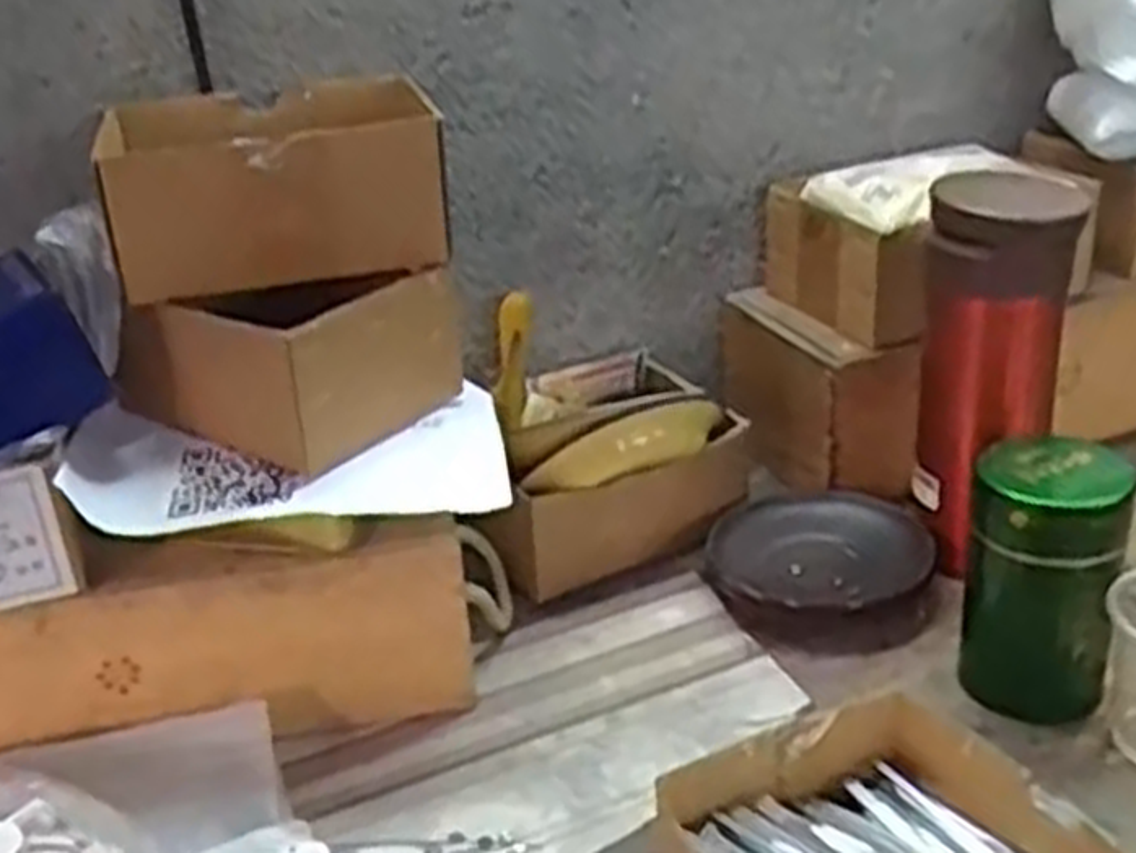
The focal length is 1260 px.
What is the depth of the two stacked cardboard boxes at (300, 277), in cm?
60.6
